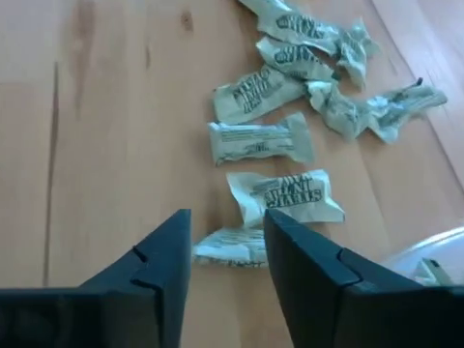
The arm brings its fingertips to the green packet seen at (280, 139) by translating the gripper 30 millimetres to the right, 12 millimetres up and 70 millimetres forward.
